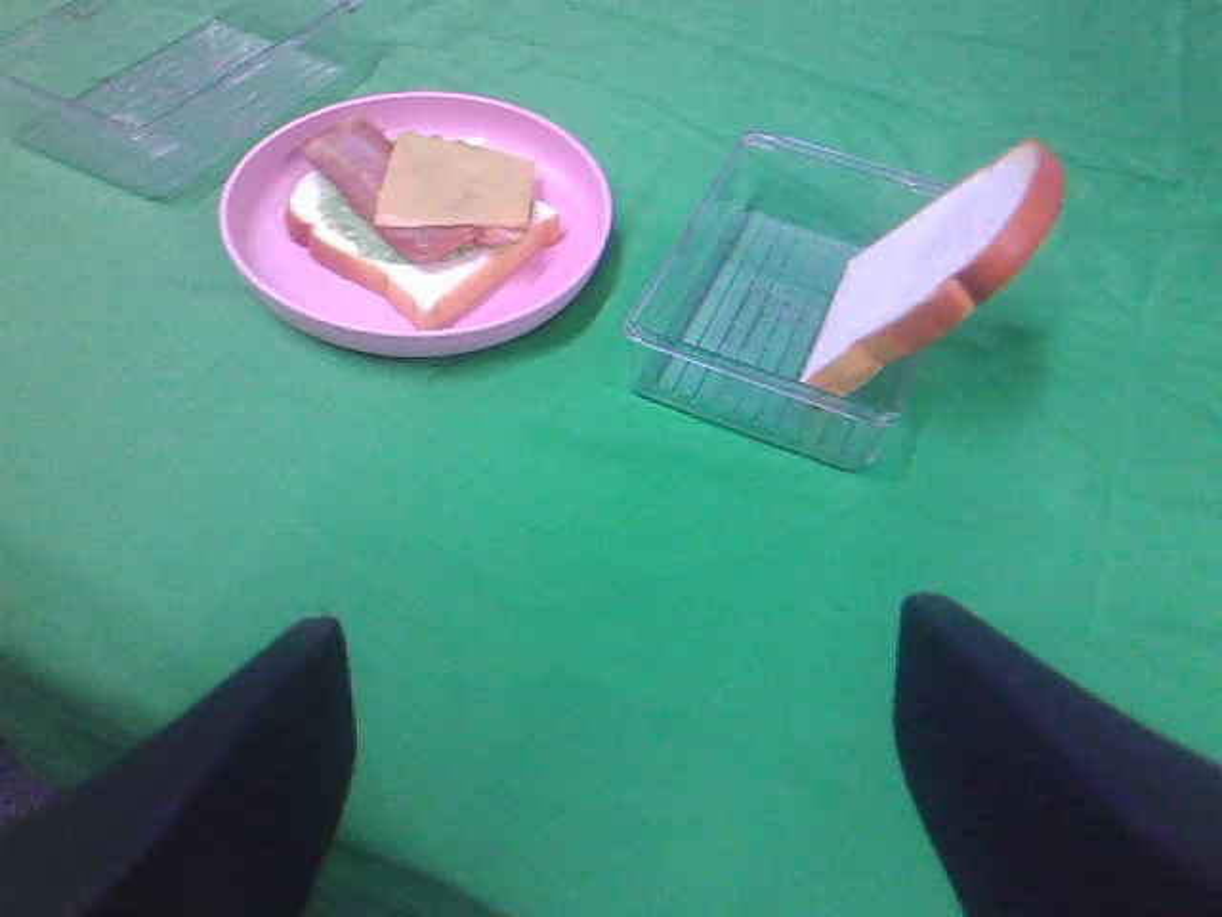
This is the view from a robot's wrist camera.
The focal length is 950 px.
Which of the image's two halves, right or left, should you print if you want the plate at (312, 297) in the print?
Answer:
left
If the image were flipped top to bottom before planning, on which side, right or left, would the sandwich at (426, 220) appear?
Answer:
left
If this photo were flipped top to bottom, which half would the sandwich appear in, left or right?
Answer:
left
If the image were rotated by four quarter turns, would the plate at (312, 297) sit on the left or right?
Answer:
left
